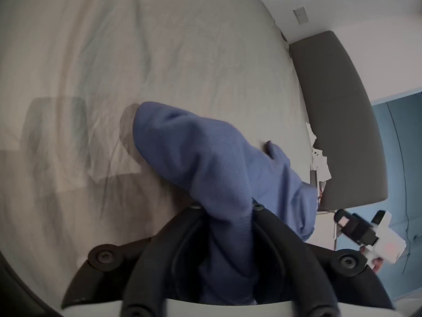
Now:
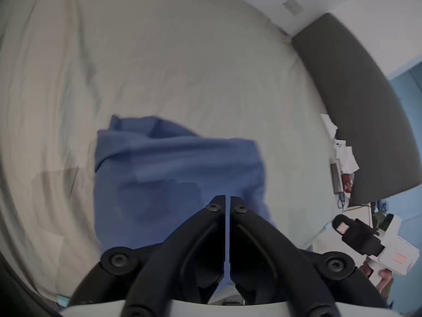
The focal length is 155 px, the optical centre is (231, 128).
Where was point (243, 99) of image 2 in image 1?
[268, 97]
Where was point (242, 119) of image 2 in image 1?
[268, 117]
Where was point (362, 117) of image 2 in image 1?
[341, 133]
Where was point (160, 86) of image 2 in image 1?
[209, 60]
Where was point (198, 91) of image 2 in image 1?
[239, 78]
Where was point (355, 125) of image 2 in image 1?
[332, 138]
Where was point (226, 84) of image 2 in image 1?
[257, 78]
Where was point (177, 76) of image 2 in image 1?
[222, 56]
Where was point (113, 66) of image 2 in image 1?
[158, 15]
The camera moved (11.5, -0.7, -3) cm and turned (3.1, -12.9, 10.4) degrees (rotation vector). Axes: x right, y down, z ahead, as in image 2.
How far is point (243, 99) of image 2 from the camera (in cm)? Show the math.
In image 1: (268, 97)
Lens distortion: small
Corrected for the turn = (268, 97) rotated by (-3.1, 12.9, -10.4) degrees = (301, 94)
Parallax in x = 301 - 243 = 58 px
Pixels from centre = 301 - 231 = 70 px
Depth = (focal length × move right - pixels from centre × move ahead) / parallax = (155 × 11.5 - 70 × (-3)) / 58 = (1782.5 - (-210)) / 58 = 1992.5 / 58 = 34.4 cm
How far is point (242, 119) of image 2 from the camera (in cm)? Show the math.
In image 1: (268, 117)
Lens distortion: small
Corrected for the turn = (268, 117) rotated by (-3.1, 12.9, -10.4) degrees = (305, 114)
Parallax in x = 305 - 242 = 63 px
Pixels from centre = 305 - 231 = 74 px
Depth = (focal length × move right - pixels from centre × move ahead) / parallax = (155 × 11.5 - 74 × (-3)) / 63 = (1782.5 - (-222)) / 63 = 2004.5 / 63 = 31.8 cm
